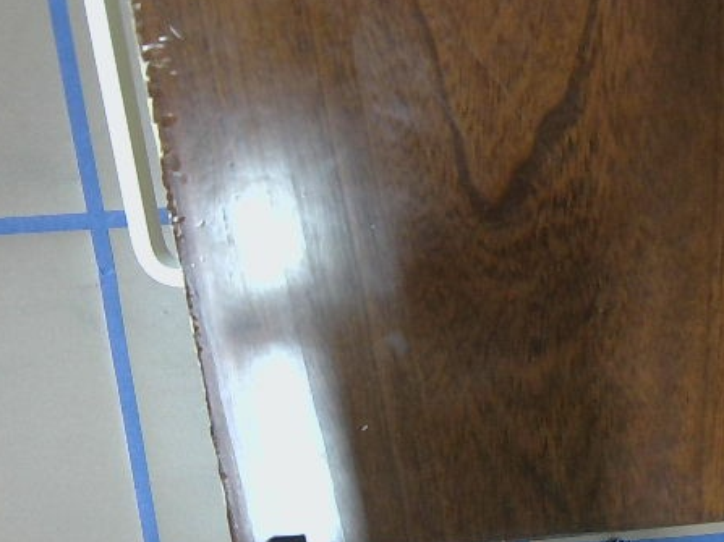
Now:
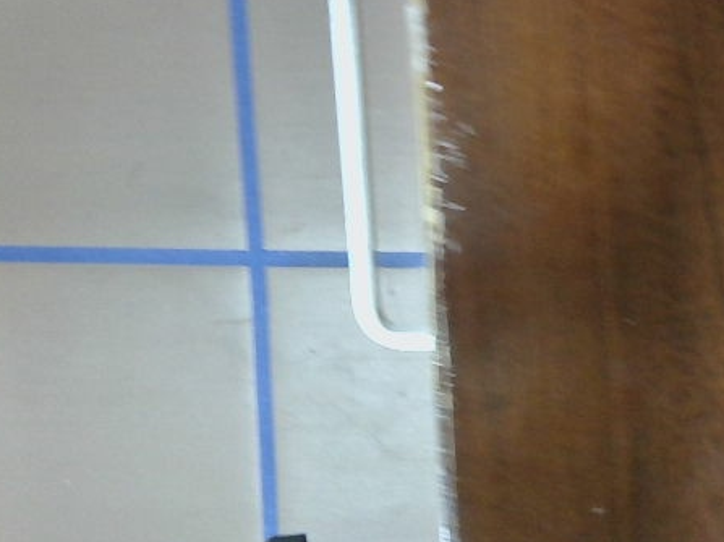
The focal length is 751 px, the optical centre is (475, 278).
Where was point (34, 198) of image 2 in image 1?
out of view
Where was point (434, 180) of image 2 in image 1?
[149, 91]
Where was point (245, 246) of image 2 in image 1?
[83, 209]
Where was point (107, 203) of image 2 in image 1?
out of view
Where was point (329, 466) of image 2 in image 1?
[197, 430]
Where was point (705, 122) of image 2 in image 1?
[425, 7]
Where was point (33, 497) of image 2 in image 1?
out of view
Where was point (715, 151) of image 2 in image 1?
[439, 38]
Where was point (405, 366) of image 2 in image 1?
hidden
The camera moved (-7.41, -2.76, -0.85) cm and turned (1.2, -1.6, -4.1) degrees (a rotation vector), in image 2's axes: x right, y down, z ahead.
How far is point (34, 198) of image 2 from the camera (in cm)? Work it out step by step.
Match in image 1: out of view, so can't triangulate
Depth by eye ≈ 45.1 cm
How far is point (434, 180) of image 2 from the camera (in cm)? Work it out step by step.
Match in image 1: (149, 91)
Lens distortion: small
Without the rotation = (149, 91) rotated by (-1.2, 1.6, 4.1) degrees = (189, 88)
Disparity in x = 189 − 434 = -245 px
Pixels from centre = 189 − 475 = -286 px
Depth = (focal length × move right − pixels from centre × move ahead) / disparity = (751 × (-7.41) − (-286) × (-0.85)) / (-245) = (-5564.91 − 243.1) / (-245) = -5808.01 / (-245) = 23.7 cm
